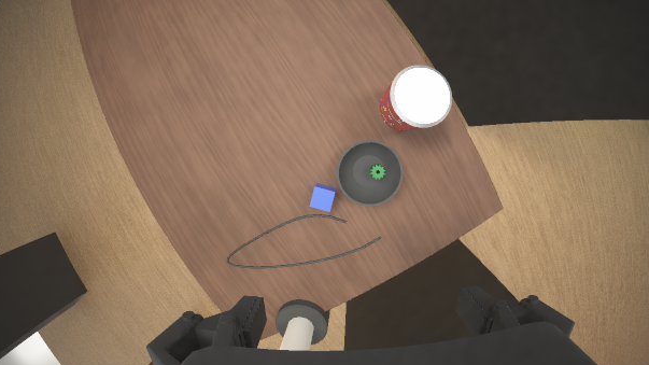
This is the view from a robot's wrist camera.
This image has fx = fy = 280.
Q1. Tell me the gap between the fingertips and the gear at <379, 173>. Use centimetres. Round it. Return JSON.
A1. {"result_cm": 28}

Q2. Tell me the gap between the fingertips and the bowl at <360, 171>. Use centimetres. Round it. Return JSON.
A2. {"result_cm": 30}

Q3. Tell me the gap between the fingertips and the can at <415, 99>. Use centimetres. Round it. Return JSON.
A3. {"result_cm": 22}

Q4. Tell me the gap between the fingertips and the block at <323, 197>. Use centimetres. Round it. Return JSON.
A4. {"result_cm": 28}

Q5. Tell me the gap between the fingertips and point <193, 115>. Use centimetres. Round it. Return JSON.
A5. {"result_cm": 42}

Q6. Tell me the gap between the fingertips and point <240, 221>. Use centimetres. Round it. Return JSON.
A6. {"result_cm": 36}

